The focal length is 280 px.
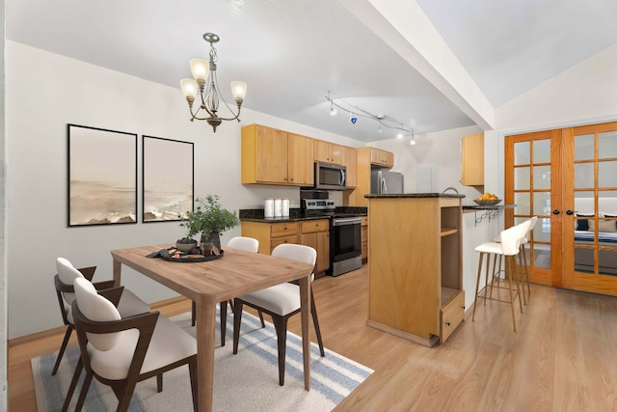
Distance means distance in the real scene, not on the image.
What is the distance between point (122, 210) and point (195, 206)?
0.74 m

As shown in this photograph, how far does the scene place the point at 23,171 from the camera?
2297 mm

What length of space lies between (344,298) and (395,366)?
52.3 inches

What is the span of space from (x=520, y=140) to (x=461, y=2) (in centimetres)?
269

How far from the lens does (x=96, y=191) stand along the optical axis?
2.65 metres

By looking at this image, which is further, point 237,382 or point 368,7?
point 237,382

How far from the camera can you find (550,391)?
1.69m

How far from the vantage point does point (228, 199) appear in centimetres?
371

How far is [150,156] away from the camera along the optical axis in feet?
9.80

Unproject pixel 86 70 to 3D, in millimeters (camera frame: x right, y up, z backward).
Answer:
(-2020, 1227, -2582)

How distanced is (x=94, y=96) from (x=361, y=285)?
3568 mm

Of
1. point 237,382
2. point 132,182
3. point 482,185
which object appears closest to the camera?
point 237,382

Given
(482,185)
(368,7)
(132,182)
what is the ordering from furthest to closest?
(482,185) > (132,182) > (368,7)

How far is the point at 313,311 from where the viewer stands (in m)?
2.02

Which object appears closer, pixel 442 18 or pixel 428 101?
pixel 442 18

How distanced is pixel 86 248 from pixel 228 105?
222 cm

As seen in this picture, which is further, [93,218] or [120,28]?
[93,218]

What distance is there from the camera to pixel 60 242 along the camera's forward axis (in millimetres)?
2480

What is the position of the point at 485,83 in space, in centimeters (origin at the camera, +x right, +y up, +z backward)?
(203, 141, -327)

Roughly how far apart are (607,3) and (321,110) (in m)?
2.82

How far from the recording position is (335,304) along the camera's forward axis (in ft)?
10.1

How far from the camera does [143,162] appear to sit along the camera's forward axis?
294 centimetres

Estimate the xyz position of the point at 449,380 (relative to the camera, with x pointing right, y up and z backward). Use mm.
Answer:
(894, -1105, -1799)
